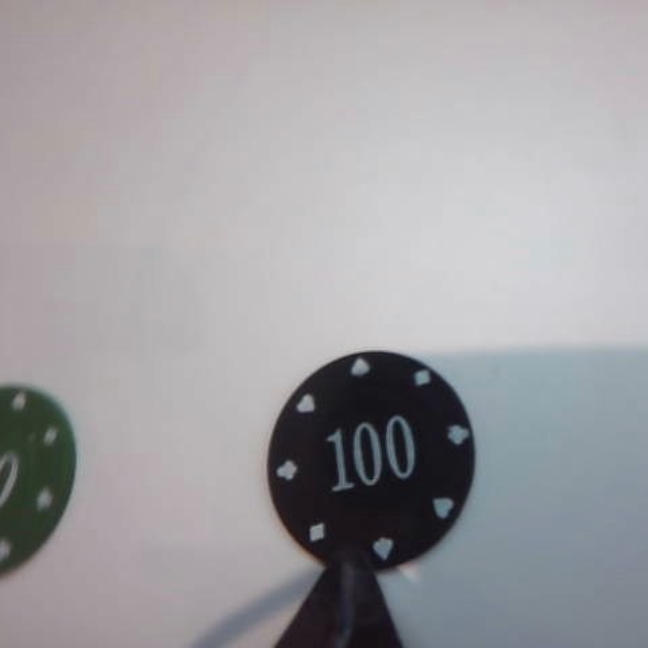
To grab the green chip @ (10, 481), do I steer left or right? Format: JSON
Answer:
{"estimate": "left"}
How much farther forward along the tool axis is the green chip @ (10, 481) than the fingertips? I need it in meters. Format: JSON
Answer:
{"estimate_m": 0.027}
